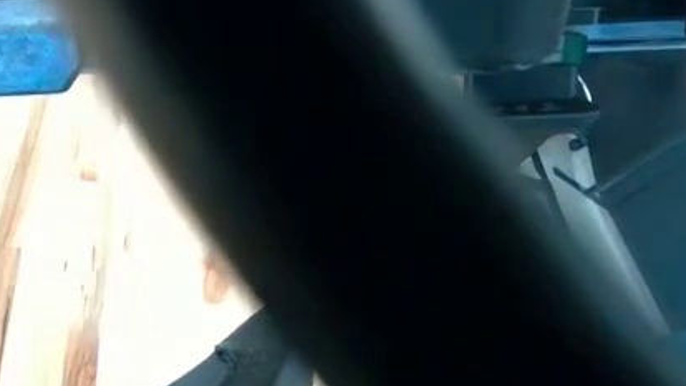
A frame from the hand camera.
Q: What distance separates pixel column 151, row 347 from the camera (mm)? Roughly is fine.
A: 300
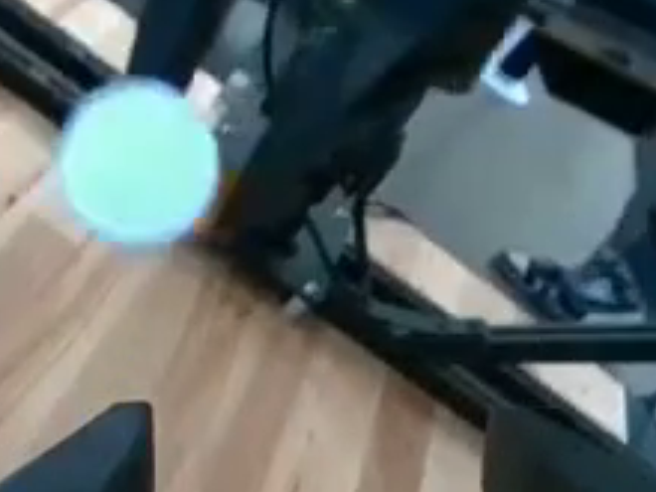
Q: What distance separates pixel column 442, row 314 from the camera (mm)? Roughly is fine.
A: 715
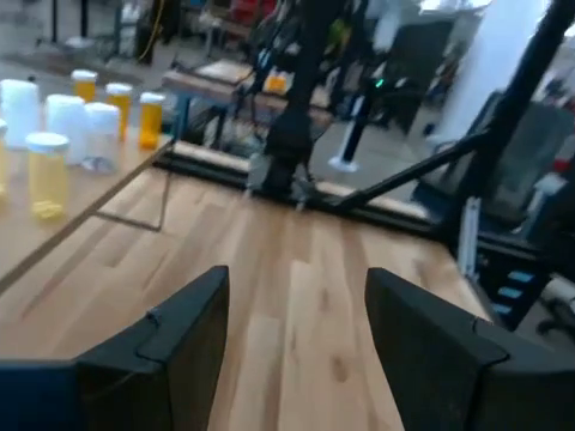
Q: What distance separates pixel column 446, row 348 from the camera (mm)? Roughly is fine.
A: 68
